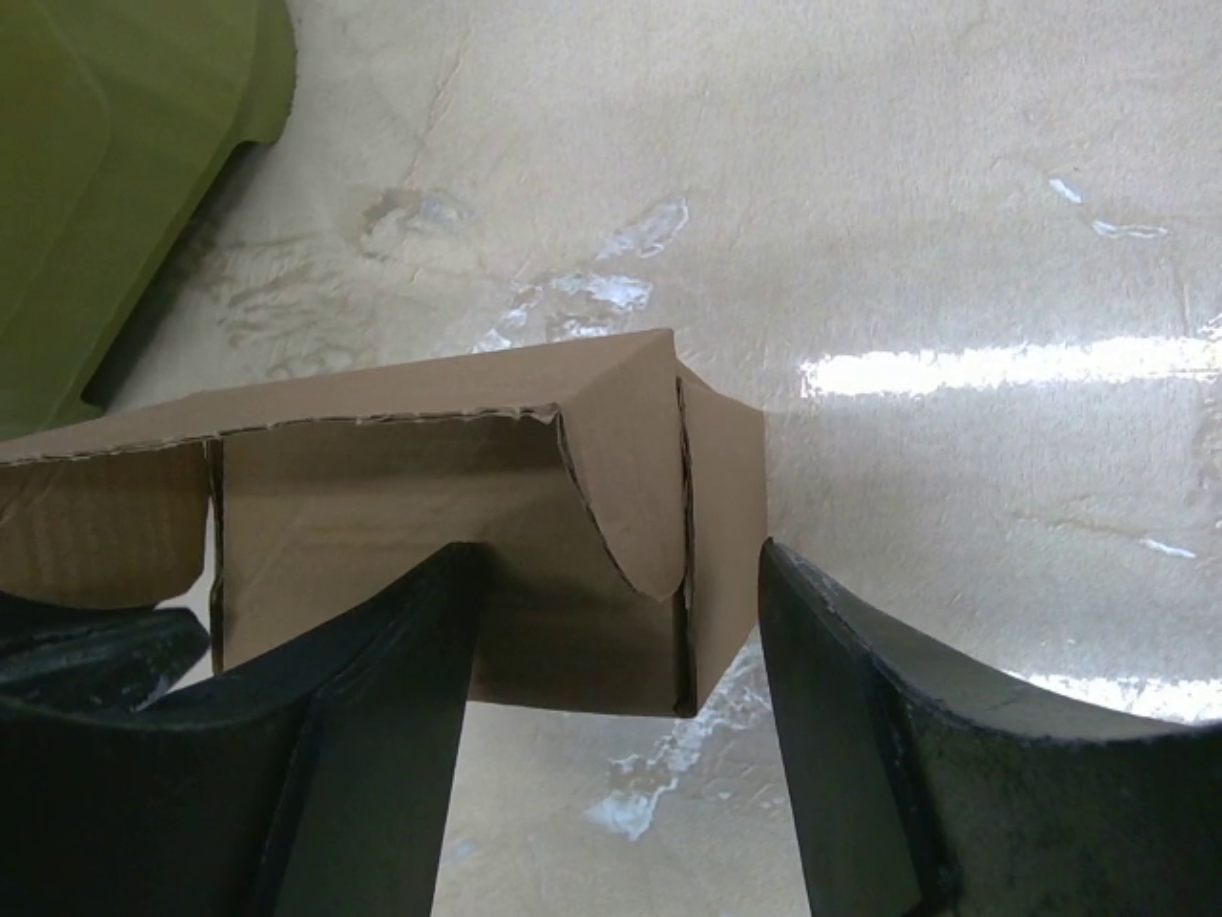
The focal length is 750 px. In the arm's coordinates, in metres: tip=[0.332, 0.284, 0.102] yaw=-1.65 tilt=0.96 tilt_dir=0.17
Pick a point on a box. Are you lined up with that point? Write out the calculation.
Box: pixel (608, 476)
Going straight down, the gripper lands at: (619, 560)
Gap right in the image ≈ 0.014 m
Gap up in the image ≈ 0.015 m
Image right, in the arm's axes = (cos(yaw), sin(yaw)) = (cos(-1.65), sin(-1.65)) = (-0.079, -0.997)
Image up, in the arm's axes = (-sin(yaw), cos(yaw)) = (0.997, -0.079)
Move = gap right * image right + gap up * image up = 0.014 * (-0.079, -0.997) + 0.015 * (0.997, -0.079) = (0.014, -0.015) m
Goal = tip + move = (0.332, 0.284) + (0.014, -0.015) = (0.346, 0.269) m
Distance to move = sqrt(0.014^2 + (-0.015)^2) = 0.021 m
Lined up (within 0.02 m)? 0.021 >= 0.02, so no
